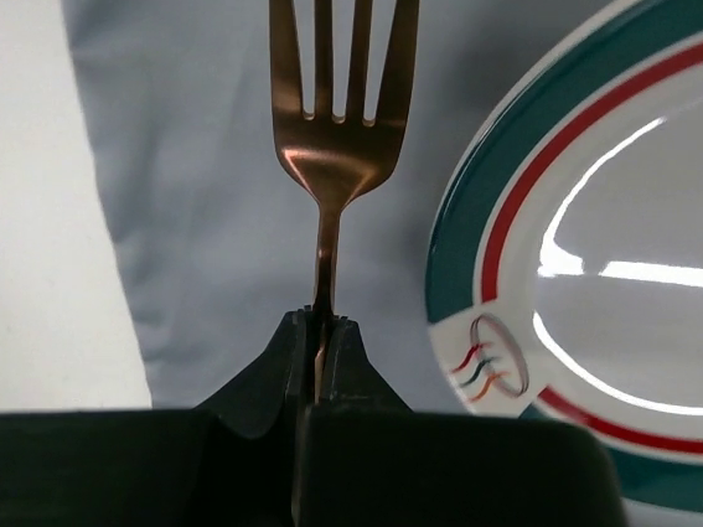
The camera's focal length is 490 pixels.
| the fork at x=337, y=160 distance from lens (centimetres) | 11.6 |
| the plate at x=501, y=220 distance from lens (centimetres) | 16.1 |
| point x=702, y=298 distance from lens (centimetres) | 16.3 |
| point x=14, y=113 distance from lens (centimetres) | 20.1 |
